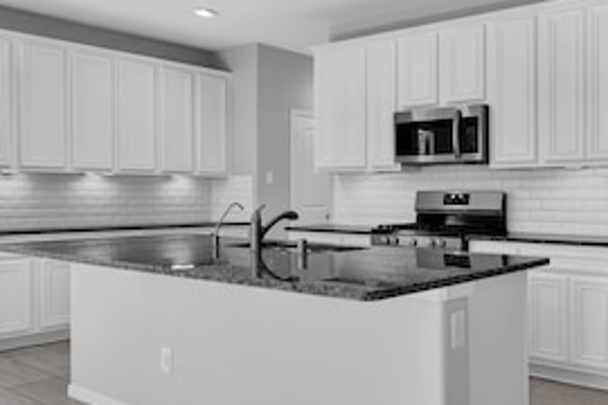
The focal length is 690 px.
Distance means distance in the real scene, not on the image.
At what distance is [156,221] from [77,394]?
126 inches

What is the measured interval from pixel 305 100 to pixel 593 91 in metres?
3.84

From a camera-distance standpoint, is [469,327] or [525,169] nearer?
[469,327]

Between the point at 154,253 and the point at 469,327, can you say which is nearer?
the point at 469,327

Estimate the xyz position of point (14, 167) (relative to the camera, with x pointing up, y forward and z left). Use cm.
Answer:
(27, 576, 228)

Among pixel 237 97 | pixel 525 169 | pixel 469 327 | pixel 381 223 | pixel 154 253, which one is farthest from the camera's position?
pixel 237 97

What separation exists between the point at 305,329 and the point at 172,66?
461 centimetres

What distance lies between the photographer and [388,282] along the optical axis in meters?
2.16

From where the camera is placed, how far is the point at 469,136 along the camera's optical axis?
196 inches

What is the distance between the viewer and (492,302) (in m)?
2.69

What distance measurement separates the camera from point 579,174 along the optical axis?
15.7ft

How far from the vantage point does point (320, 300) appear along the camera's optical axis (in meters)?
2.70

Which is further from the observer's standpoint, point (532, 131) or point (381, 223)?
point (381, 223)

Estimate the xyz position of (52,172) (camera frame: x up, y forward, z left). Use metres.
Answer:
(0.25, 6.11, 2.11)

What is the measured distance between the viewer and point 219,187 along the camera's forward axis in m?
7.57

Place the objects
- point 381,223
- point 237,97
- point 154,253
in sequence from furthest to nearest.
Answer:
1. point 237,97
2. point 381,223
3. point 154,253

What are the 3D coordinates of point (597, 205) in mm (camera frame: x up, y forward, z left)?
(-25, 4719, -2078)

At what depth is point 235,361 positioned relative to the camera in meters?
3.09

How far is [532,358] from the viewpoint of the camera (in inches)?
172

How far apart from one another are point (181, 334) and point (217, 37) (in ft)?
13.9

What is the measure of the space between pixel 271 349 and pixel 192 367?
1.86ft

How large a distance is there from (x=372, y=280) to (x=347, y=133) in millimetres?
3694

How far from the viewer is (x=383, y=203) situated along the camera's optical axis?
5.97m
